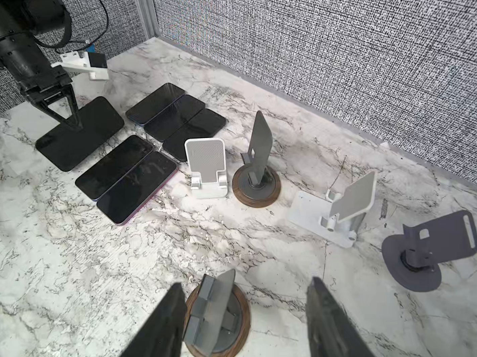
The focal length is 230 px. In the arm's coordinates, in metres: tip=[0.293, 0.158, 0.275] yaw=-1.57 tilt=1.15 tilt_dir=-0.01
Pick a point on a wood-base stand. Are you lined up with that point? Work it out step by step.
Wood-base stand: pixel (217, 321)
Spot straight below the gripper: (229, 340)
Error right in the picture ≈ -0.012 m
Error up in the picture ≈ 0.005 m
Picture right, in the arm's axes = (cos(yaw), sin(yaw)) = (cos(-1.57), sin(-1.57)) = (0.001, -1.000)
Picture up, in the arm's axes = (-sin(yaw), cos(yaw)) = (1.000, 0.001)
Move = error right × picture right + error up × picture up = -0.012 × (0.001, -1.000) + 0.005 × (1.000, 0.001) = (0.005, 0.012) m
Target = tip + move = (0.293, 0.158) + (0.005, 0.012) = (0.298, 0.170) m
Distance to move = √(0.005² + 0.012²) = 0.013 m
Lined up (within 0.02 m)? 0.013 < 0.02, so yes
